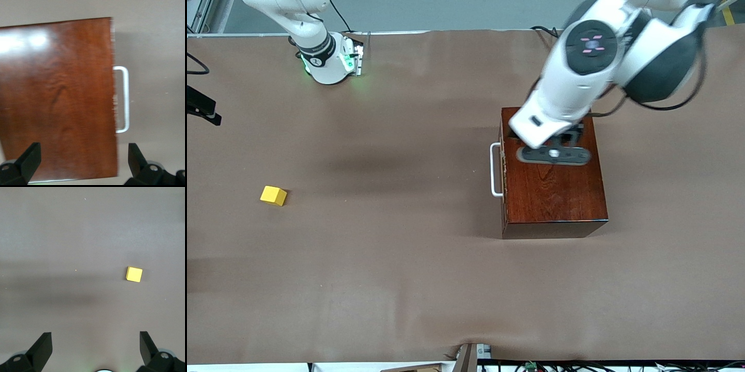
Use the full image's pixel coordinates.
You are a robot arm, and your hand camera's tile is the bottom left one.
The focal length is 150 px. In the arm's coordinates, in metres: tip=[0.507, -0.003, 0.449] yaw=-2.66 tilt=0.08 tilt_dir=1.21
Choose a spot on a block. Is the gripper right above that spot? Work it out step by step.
Block: at (134, 274)
Where the gripper would land: (108, 276)
Gap right in the picture ≈ 0.100 m
Gap up in the picture ≈ 0.013 m
Picture right, in the arm's axes = (cos(yaw), sin(yaw)) = (cos(-2.66), sin(-2.66)) = (-0.886, -0.463)
Picture up, in the arm's axes = (-sin(yaw), cos(yaw)) = (0.463, -0.886)
Move = gap right × picture right + gap up × picture up = 0.100 × (-0.886, -0.463) + 0.013 × (0.463, -0.886) = (-0.083, -0.058) m
Goal = tip + move = (0.507, -0.003) + (-0.083, -0.058) = (0.424, -0.061) m
Length of the move = √((-0.083)² + (-0.058)²) = 0.101 m
Lined up (within 0.02 m)? 0.101 ≥ 0.02, so no
